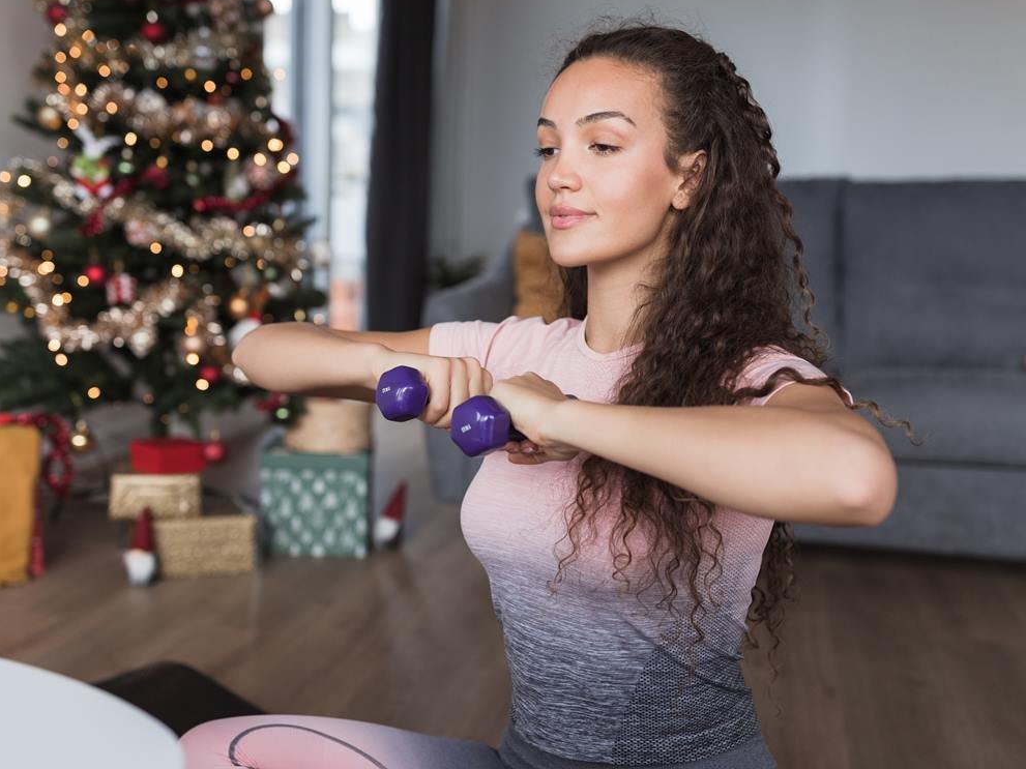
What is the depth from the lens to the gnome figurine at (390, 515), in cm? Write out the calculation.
Edges: (397, 483), (388, 548)
True size across the line of sight ≈ 17.4 cm
Size in pixels = sqrt((397 - 388)^2 + (548 - 483)^2) = 66 px
Focal length ≈ 1170 px
Depth = focal length * true size / size in pixels = 1170 * 17.4 / 66 = 308.5 cm
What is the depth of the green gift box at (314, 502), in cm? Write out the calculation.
Edges: (257, 502), (371, 502)
True size across the line of sight ≈ 29.4 cm
Size in pixels = 371 - 257 = 114 px
Depth = focal length * true size / size in pixels = 1170 * 29.4 / 114 = 301.7 cm
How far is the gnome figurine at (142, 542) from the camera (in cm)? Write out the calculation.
Edges: (140, 511), (149, 584)
True size across the line of sight ≈ 17.2 cm
Size in pixels = sqrt((149 - 140)^2 + (584 - 511)^2) = 74 px
Depth = focal length * true size / size in pixels = 1170 * 17.2 / 74 = 271.9 cm
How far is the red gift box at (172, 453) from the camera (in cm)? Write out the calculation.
Edges: (128, 456), (206, 456)
True size across the line of sight ≈ 20.0 cm
Size in pixels = 206 - 128 = 78 px
Depth = focal length * true size / size in pixels = 1170 * 20.0 / 78 = 300.0 cm
